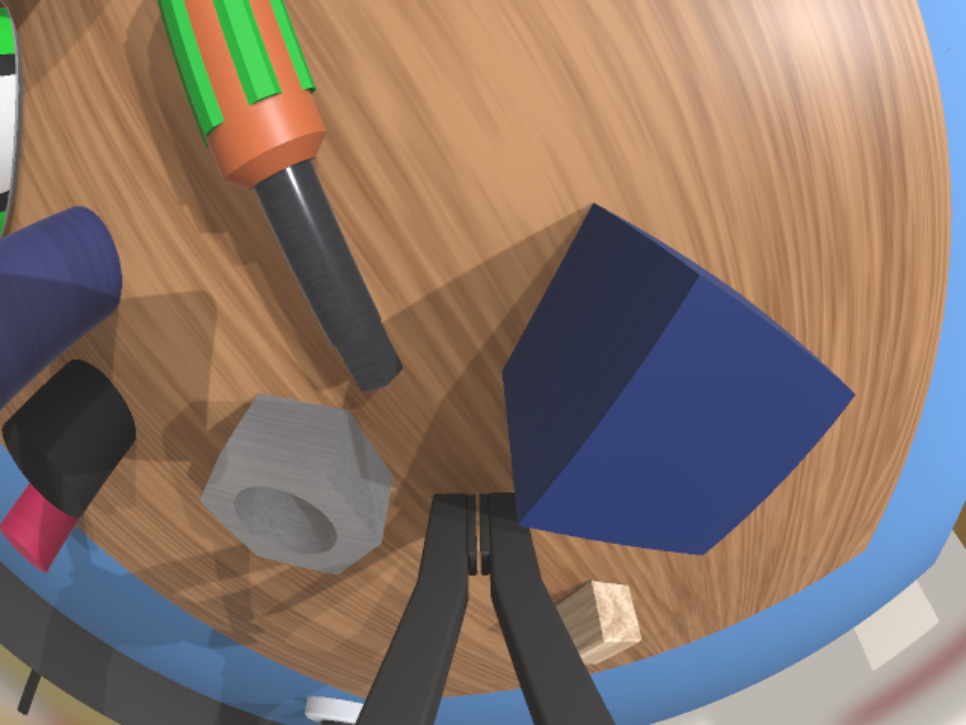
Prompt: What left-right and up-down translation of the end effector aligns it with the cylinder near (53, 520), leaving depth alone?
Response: 18.0 cm to the left and 2.8 cm down, then it's aligned.

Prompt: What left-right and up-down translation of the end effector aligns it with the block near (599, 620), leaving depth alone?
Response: 4.0 cm to the right and 5.6 cm down, then it's aligned.

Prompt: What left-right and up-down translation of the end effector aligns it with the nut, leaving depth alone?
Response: 3.1 cm to the left and 2.5 cm up, then it's aligned.

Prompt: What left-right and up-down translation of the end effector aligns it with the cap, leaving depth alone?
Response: 10.3 cm to the left and 2.9 cm up, then it's aligned.

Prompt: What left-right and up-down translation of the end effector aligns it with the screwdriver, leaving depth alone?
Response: 2.7 cm to the left and 7.8 cm up, then it's aligned.

